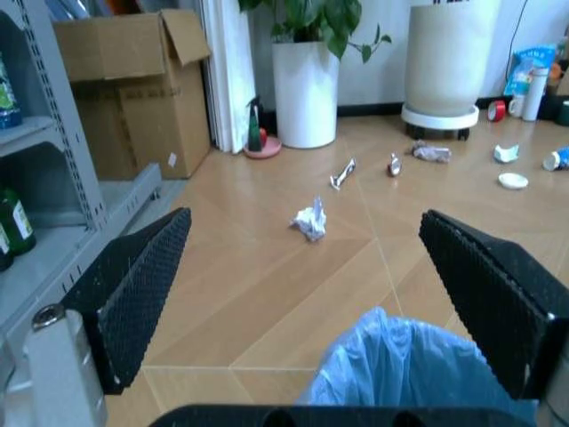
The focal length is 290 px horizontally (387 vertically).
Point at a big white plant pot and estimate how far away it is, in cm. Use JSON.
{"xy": [305, 67], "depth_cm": 138.8}
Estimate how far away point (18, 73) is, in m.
0.73
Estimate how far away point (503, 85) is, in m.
1.83
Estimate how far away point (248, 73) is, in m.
1.47
